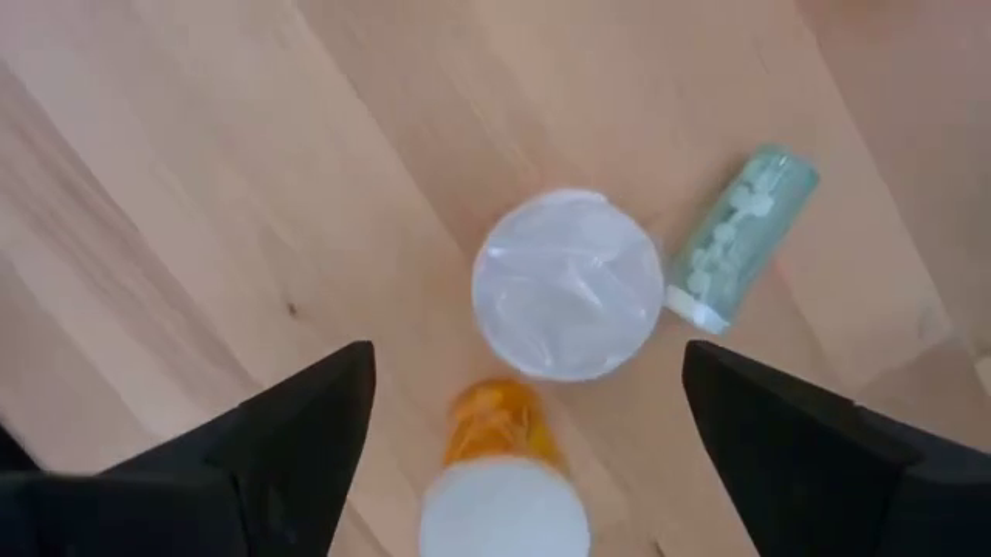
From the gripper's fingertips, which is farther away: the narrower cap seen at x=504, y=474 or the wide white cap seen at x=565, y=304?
The narrower cap.
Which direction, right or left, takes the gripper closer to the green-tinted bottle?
Right.
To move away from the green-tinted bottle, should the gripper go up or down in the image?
Down.
